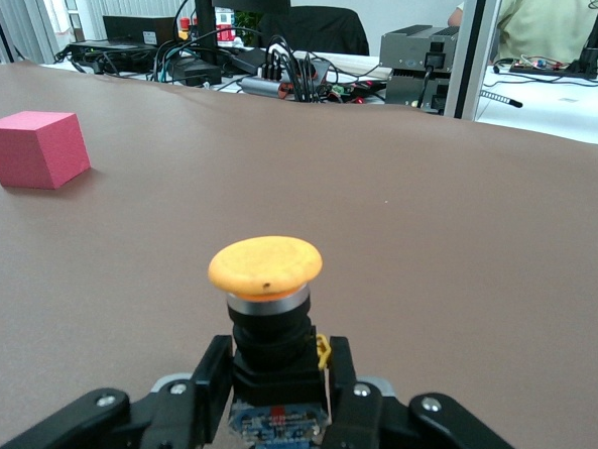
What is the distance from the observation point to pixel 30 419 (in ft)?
0.581

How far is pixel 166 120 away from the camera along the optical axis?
1.946 ft

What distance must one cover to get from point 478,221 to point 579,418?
182 millimetres

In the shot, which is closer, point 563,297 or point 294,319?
point 294,319

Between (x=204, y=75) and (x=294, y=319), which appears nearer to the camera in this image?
(x=294, y=319)

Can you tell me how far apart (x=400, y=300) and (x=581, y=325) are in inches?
4.10

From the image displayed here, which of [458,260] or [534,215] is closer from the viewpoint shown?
[458,260]

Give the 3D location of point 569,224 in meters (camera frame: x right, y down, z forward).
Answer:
(0.229, 0.000, 0.324)

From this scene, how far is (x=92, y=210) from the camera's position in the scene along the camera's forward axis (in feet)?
1.137

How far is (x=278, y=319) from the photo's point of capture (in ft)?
0.400

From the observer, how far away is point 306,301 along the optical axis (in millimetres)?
128

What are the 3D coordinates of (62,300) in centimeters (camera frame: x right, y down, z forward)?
(-14.9, 4.8, 24.6)

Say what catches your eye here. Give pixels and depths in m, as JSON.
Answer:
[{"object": "button", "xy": [266, 314], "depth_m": 0.120}]

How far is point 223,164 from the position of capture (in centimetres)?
44.0

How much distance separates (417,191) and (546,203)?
0.116 m

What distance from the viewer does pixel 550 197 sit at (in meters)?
0.367

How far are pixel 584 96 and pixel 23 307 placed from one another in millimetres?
970

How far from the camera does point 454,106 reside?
1.734 feet
